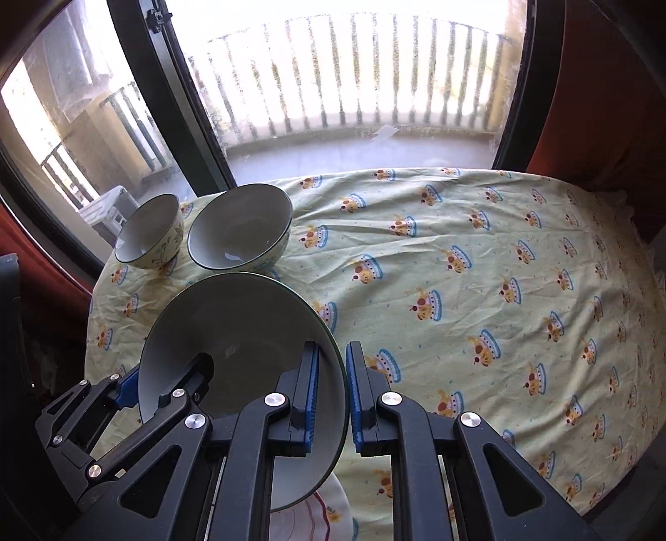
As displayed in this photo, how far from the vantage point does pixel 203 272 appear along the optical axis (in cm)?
31.2

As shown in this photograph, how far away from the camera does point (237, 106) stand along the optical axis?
42.7cm

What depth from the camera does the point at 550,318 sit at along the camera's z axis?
0.234 metres

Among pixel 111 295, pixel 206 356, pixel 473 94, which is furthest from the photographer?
pixel 473 94

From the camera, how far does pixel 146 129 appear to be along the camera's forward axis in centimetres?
148.2

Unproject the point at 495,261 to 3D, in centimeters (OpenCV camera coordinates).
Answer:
(21.3, -3.1, 28.2)

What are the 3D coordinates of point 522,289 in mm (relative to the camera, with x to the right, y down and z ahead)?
(243, 4, 261)

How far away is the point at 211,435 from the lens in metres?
0.065

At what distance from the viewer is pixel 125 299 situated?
1.024ft

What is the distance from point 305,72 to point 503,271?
19.54 inches

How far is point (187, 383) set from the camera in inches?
4.65

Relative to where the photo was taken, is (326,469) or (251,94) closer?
(326,469)

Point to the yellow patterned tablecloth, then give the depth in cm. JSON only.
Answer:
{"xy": [479, 291], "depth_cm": 26.7}

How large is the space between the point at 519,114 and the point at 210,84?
69.1 centimetres

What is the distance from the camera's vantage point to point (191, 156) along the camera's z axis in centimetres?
44.3

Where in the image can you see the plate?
[308, 519]

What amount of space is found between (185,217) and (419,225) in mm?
374

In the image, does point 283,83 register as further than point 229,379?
Yes

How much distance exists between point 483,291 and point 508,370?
99 mm
